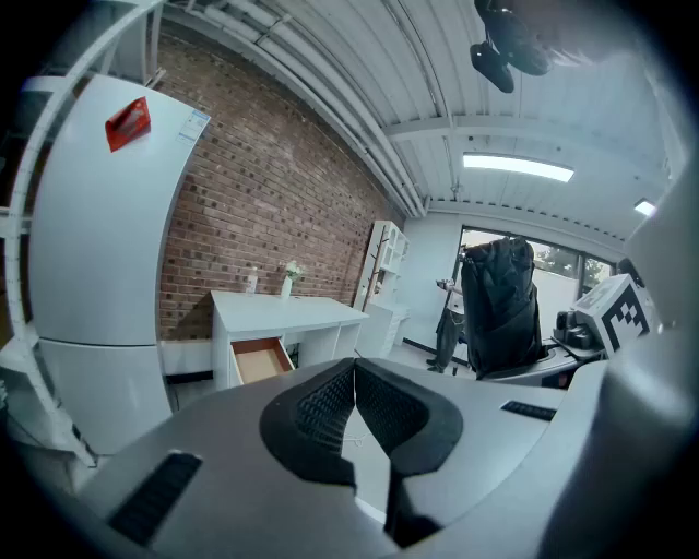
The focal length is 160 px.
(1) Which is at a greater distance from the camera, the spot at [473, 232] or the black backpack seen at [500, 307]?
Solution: spot at [473, 232]
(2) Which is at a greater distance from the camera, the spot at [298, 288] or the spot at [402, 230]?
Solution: spot at [402, 230]
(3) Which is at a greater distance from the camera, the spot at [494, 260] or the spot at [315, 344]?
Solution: spot at [315, 344]
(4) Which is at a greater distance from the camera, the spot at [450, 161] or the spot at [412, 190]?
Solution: spot at [412, 190]
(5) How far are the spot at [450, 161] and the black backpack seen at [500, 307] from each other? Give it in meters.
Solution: 2.65
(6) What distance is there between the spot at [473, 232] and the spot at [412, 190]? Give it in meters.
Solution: 1.58
